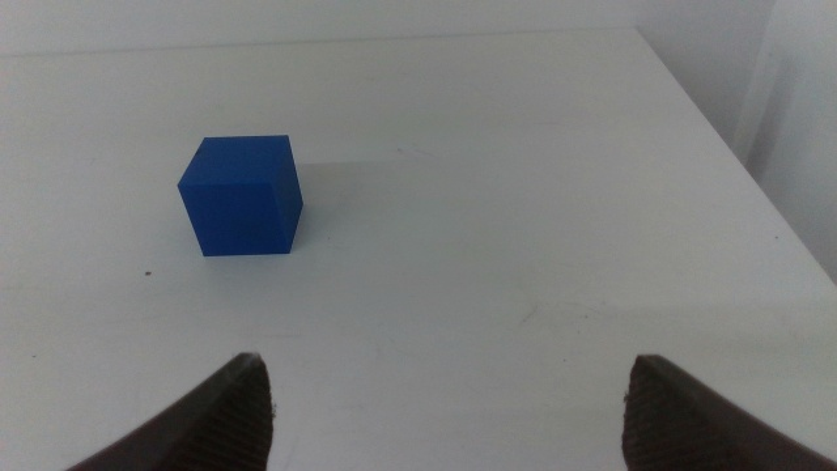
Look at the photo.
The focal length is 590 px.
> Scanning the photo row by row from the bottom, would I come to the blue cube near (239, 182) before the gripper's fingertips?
no
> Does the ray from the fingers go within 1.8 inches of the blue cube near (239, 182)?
no
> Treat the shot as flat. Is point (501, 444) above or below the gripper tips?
below
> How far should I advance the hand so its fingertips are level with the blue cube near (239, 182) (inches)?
approximately 8.1 inches
